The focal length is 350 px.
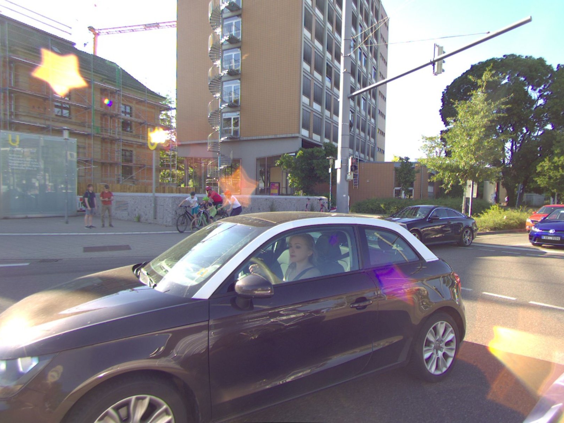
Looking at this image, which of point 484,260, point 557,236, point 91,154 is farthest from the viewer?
point 91,154

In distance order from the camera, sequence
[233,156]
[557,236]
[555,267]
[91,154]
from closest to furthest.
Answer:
1. [555,267]
2. [557,236]
3. [91,154]
4. [233,156]

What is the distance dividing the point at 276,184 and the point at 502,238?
2399cm

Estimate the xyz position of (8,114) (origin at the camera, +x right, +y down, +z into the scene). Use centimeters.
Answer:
(-1905, -652, 2455)

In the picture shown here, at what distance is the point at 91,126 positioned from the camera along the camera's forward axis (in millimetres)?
28979

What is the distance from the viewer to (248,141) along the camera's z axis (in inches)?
1603

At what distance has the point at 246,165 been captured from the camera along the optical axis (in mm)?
41026

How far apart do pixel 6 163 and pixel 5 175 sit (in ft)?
1.74

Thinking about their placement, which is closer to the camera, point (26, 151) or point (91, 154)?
point (26, 151)

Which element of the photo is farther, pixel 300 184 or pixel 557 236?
pixel 300 184

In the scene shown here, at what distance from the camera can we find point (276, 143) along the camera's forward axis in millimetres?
38965

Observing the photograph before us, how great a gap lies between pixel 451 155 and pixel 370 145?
48045mm

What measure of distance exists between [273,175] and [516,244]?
33.4 meters

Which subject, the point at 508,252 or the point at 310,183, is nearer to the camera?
the point at 508,252

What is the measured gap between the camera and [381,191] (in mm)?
37976

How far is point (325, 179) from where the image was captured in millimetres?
36327

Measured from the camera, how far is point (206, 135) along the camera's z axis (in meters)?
43.2

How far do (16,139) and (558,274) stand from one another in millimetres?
21927

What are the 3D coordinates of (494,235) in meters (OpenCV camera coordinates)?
(9.33, 1.02, 15.30)

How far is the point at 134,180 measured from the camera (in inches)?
1320

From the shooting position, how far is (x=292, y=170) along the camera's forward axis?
35.2 m

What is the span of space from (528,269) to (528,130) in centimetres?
4987

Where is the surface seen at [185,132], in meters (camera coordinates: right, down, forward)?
(-12.29, -9.69, 44.80)
